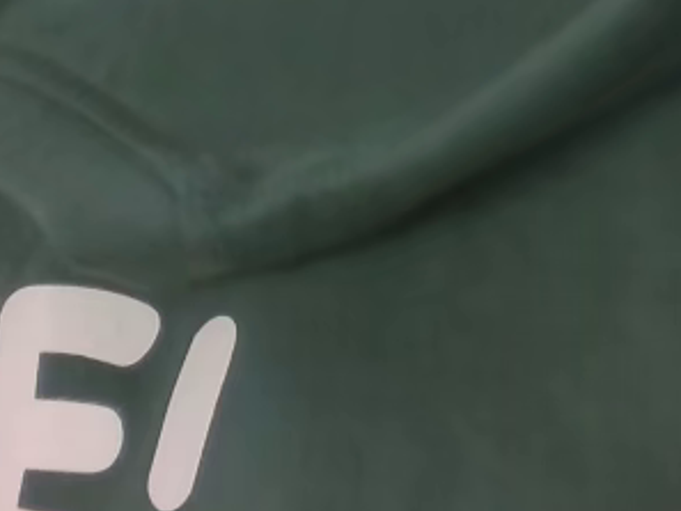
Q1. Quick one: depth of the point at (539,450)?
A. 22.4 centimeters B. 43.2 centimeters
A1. A

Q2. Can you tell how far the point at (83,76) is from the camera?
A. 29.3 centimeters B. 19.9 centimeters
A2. A

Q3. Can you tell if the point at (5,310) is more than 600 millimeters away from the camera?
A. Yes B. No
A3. B

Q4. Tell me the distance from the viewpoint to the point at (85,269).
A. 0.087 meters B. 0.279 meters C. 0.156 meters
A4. B

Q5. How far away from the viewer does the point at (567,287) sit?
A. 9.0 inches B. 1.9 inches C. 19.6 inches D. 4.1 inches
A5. A

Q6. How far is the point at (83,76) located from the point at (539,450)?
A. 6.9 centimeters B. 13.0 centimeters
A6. B

